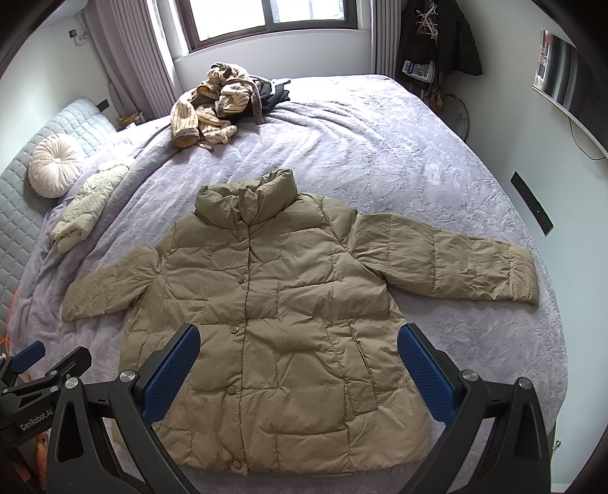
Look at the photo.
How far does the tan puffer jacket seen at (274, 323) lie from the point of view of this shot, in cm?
37.0 centimetres
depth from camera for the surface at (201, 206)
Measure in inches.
19.7 inches
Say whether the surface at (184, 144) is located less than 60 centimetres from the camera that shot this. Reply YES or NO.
NO
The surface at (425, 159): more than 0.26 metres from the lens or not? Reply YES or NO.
YES
